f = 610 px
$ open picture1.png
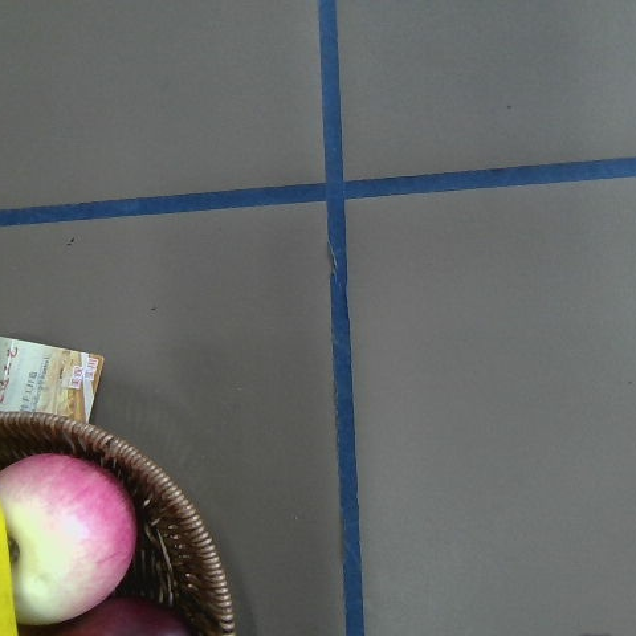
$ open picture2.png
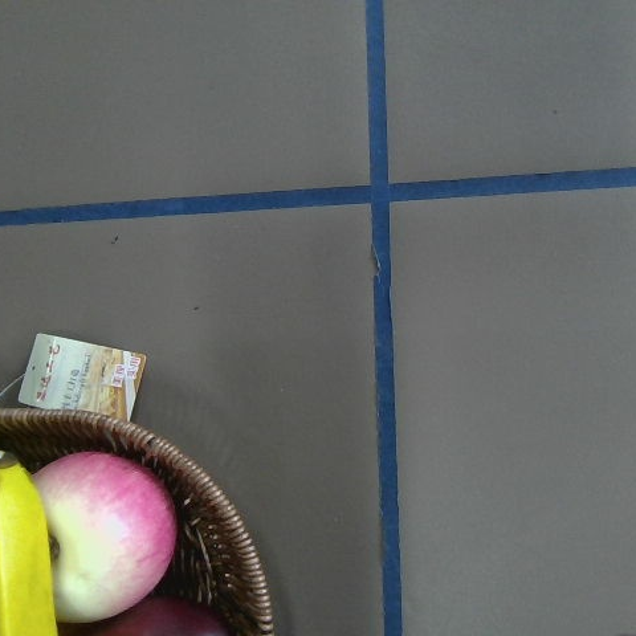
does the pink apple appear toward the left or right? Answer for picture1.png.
left
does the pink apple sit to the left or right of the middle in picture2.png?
left
